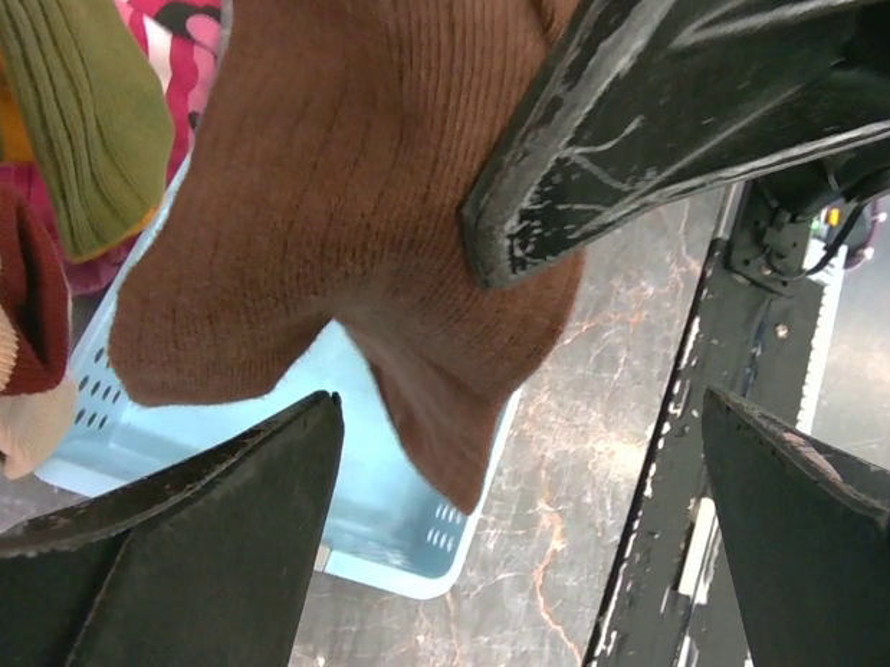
[request] Would the olive sock at 95,121 appear on the right or left if this photo were shown mirrored?
[reply] right
[request] To nest the olive sock at 95,121 onto the brown sock at 341,191, which horizontal direction must the olive sock at 95,121 move as the camera sees it: left or right?
[reply] right
[request] In a depth map coloured red for near and blue for far, would the olive sock at 95,121 be bluer than the brown sock at 341,191?
[reply] yes
